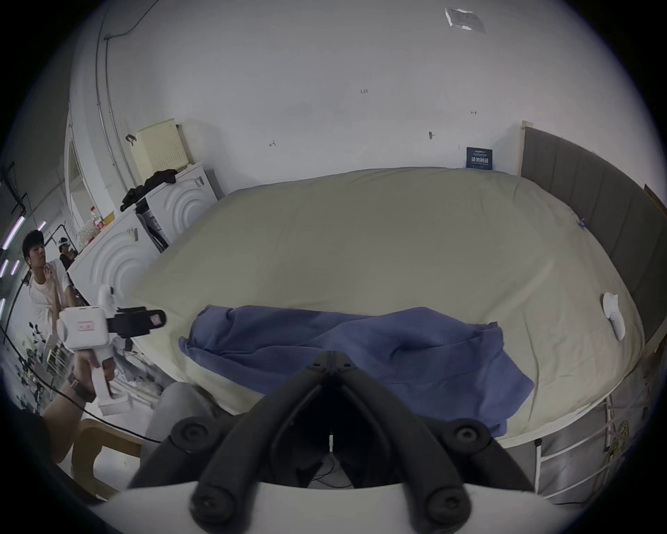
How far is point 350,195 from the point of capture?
75.6cm

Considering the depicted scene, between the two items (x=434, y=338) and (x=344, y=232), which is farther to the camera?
(x=344, y=232)

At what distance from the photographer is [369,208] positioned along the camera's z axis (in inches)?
25.23

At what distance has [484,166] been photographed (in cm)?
85.1

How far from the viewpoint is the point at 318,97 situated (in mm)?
850

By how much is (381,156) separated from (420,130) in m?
0.284

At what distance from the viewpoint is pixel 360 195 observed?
0.736 meters

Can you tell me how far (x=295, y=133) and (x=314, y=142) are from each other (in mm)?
143

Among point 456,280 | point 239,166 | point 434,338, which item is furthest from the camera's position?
point 239,166

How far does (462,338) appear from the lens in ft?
0.680

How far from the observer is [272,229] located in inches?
26.42

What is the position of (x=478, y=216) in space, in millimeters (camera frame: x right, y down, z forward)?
(447, -159, 490)

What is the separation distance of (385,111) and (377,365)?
1171 mm

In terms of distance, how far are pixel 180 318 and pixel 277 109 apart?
4.029ft

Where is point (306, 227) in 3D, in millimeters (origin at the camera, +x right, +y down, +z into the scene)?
(-86, -129, 624)

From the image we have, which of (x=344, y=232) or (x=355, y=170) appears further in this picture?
(x=355, y=170)

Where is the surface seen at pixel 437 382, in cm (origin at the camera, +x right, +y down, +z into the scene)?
(12.6, 13.9, 19.2)

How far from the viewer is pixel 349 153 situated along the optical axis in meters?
1.053

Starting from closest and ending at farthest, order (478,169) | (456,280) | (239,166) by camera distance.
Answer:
1. (456,280)
2. (478,169)
3. (239,166)

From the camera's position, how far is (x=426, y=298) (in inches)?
13.39

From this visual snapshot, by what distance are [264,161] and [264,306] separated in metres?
1.208

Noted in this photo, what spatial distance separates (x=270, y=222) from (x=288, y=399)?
28.72 inches

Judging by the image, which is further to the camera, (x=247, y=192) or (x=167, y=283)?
(x=247, y=192)
